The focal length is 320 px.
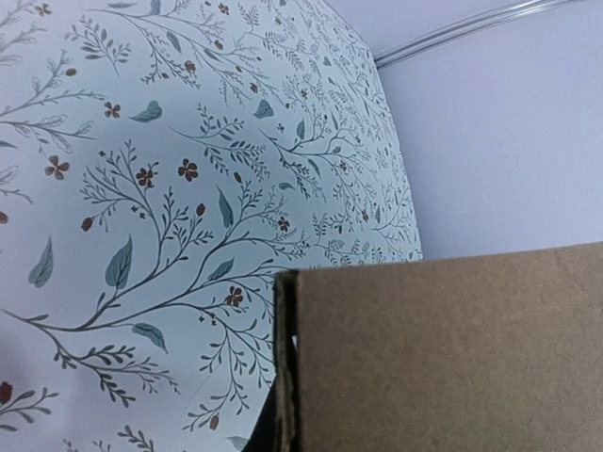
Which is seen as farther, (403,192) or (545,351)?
(403,192)

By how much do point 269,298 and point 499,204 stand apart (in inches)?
22.50

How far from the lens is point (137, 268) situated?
0.556 ft

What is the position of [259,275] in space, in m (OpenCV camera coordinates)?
(-0.031, 0.043, 0.249)

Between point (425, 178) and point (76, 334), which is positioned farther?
point (425, 178)

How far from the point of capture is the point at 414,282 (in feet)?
0.179

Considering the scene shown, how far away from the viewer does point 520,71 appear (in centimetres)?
55.6

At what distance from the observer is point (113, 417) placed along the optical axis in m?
0.131

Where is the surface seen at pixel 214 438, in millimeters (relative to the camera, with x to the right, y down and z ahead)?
(-56, 145, 176)

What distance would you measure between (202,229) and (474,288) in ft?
0.626

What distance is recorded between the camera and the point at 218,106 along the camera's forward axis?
251 mm

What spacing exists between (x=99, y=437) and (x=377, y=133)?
0.584 meters

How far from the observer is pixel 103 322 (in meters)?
0.145

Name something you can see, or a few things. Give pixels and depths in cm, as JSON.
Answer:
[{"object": "cardboard panel", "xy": [443, 358], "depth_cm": 4.7}]

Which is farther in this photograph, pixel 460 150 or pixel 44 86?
pixel 460 150

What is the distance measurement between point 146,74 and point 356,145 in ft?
1.100

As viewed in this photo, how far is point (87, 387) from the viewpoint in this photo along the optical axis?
12.6cm

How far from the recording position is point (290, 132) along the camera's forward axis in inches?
13.00
